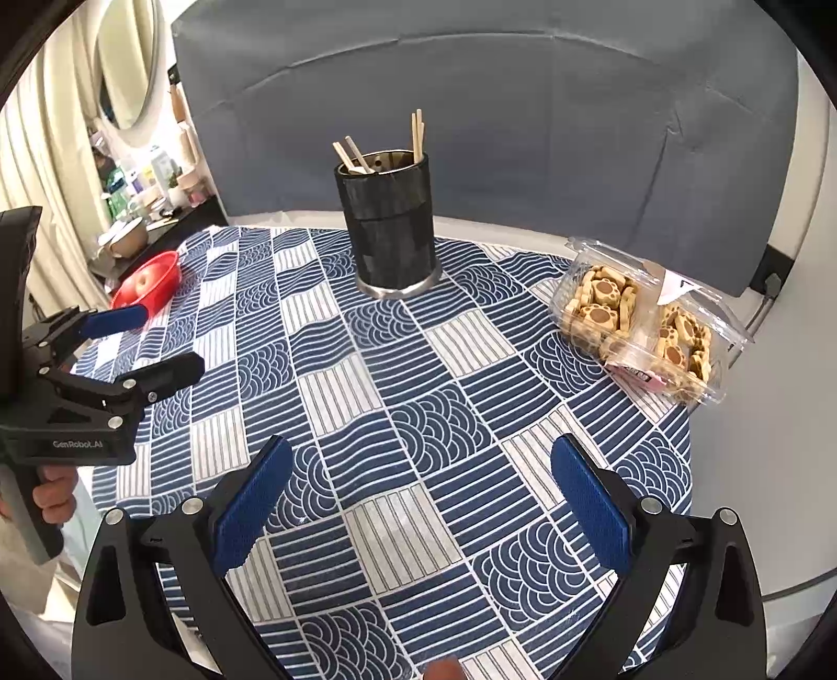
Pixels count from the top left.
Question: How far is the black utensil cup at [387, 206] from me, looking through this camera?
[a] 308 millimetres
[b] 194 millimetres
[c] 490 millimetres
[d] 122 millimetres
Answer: a

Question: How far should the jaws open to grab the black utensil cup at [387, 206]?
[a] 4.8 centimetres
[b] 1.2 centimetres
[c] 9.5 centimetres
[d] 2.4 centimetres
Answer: c

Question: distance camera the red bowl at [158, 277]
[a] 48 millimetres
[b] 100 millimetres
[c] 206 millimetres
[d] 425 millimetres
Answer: d

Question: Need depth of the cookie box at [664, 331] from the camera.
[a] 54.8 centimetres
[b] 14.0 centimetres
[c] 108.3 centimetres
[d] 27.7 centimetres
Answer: d

